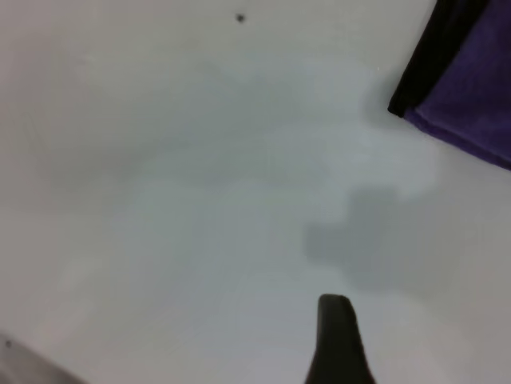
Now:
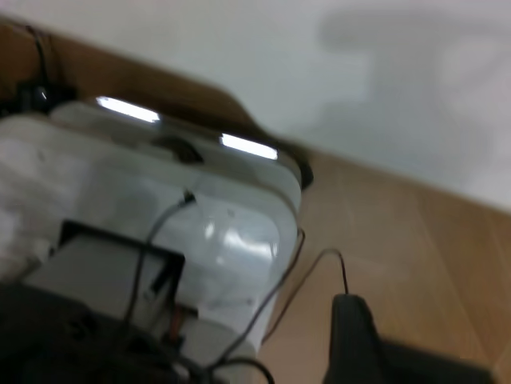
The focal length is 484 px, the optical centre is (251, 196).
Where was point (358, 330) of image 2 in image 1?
on the gripper
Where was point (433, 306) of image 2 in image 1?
out of view
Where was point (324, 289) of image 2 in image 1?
out of view
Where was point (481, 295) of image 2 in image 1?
out of view
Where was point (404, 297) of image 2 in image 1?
out of view
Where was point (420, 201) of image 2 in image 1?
out of view
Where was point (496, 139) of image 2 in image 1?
out of view
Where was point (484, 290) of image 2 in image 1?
out of view
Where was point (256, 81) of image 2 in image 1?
out of view
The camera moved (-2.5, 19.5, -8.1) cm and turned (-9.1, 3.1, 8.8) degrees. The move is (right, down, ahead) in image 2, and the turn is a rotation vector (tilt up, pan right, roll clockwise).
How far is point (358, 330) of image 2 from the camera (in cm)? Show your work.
Match in image 1: it moves with the camera, so can't triangulate
Depth by eye ≈ 10.4 cm
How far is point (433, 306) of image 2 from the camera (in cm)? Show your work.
Match in image 1: out of view, so can't triangulate
Depth by eye ≈ 126.0 cm
